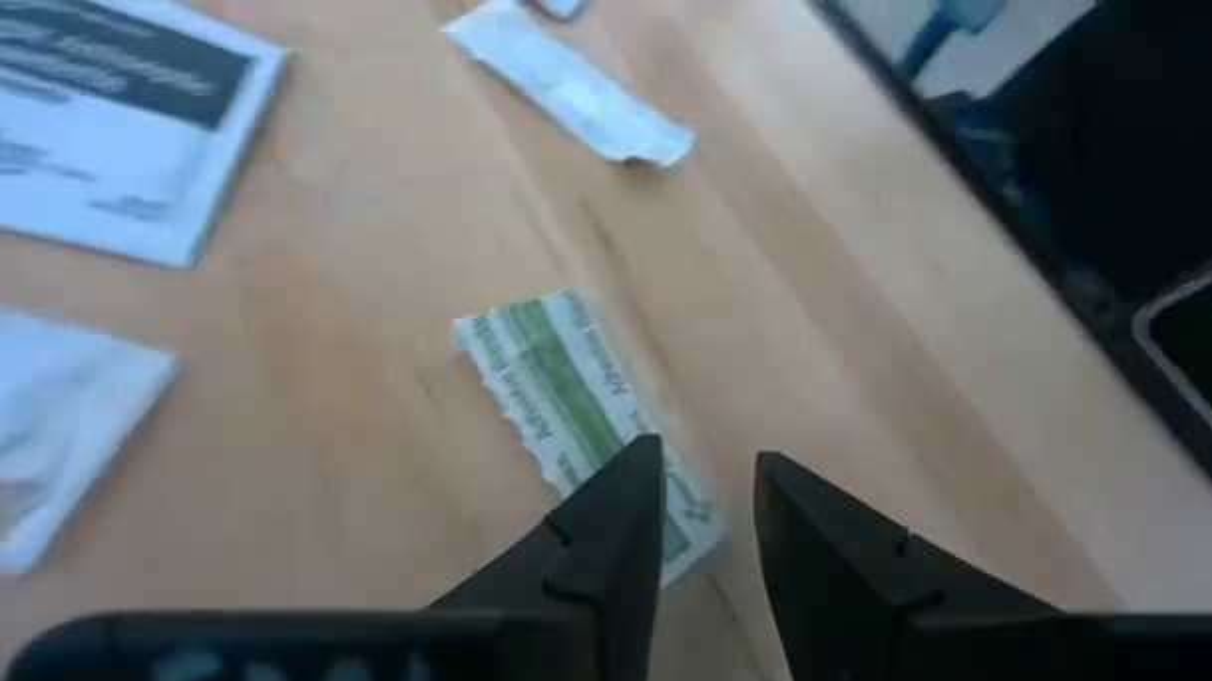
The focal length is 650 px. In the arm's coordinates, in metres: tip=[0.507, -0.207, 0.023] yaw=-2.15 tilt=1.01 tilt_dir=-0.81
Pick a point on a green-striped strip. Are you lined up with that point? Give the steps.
Green-striped strip: pixel (580, 407)
Spot straight below the gripper: (692, 485)
Offset right in the image ≈ -0.022 m
Offset up in the image ≈ 0.011 m
Image right, in the arm's axes = (cos(yaw), sin(yaw)) = (cos(-2.15), sin(-2.15)) = (-0.547, -0.837)
Image up, in the arm's axes = (-sin(yaw), cos(yaw)) = (0.837, -0.547)
Move = offset right * image right + offset up * image up = -0.022 * (-0.547, -0.837) + 0.011 * (0.837, -0.547) = (0.021, 0.012) m
New position = tip + move = (0.507, -0.207) + (0.021, 0.012) = (0.528, -0.195) m
Length of the move = sqrt(0.021^2 + 0.012^2) = 0.024 m
Lined up (within 0.02 m)? 0.024 >= 0.02, so no
